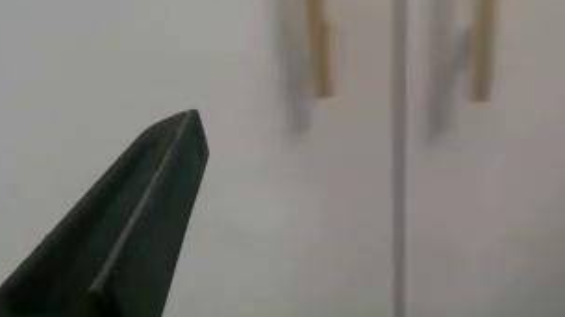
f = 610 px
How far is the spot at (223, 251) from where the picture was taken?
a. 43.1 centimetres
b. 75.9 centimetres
a
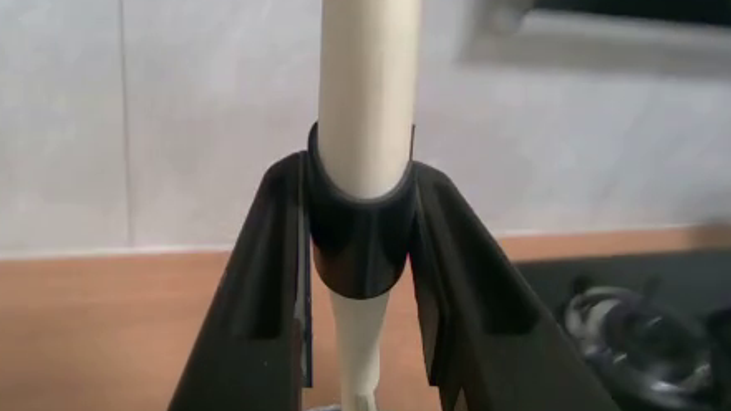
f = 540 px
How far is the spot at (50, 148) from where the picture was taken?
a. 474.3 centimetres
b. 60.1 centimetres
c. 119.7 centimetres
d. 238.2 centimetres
b
